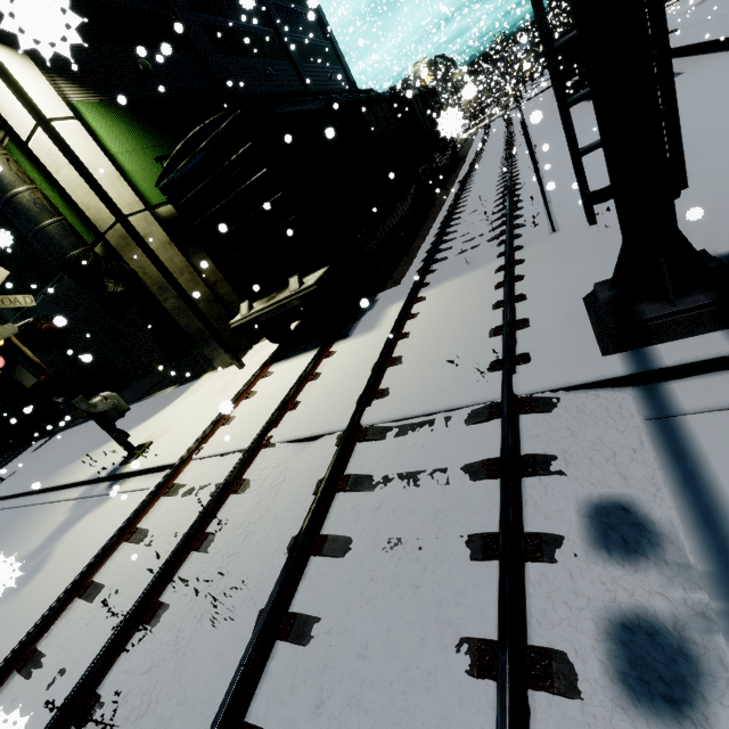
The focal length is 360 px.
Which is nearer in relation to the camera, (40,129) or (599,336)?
(599,336)

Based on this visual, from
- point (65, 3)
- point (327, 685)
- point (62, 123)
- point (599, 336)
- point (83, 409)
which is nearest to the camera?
point (65, 3)

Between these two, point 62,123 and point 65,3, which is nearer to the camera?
point 65,3

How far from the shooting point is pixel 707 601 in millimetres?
2129

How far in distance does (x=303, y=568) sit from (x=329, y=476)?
3.32 ft

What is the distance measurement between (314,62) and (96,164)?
19.2 metres

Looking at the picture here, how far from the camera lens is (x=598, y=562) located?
2492mm

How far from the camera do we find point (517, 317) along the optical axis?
533 centimetres

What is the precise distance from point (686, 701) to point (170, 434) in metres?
9.91

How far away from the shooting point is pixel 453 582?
9.28ft

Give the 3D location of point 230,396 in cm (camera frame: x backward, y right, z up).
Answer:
(-923, -339, -82)

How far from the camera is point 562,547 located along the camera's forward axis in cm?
263

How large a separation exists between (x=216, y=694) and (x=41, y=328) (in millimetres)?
8366

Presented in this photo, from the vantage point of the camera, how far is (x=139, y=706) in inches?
136

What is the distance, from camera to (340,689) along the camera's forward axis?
8.68ft

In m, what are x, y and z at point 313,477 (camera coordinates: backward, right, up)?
(-4.78, -0.66, -1.49)

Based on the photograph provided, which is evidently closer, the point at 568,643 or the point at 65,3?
the point at 65,3

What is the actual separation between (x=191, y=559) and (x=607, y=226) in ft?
26.8

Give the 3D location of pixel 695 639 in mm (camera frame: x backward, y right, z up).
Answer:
(-2033, 1846, -1534)

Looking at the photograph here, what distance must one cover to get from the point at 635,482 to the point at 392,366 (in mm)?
3757

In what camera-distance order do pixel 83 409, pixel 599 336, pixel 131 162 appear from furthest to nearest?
pixel 131 162
pixel 83 409
pixel 599 336

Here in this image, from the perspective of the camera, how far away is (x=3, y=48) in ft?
27.5

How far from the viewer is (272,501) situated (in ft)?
16.4
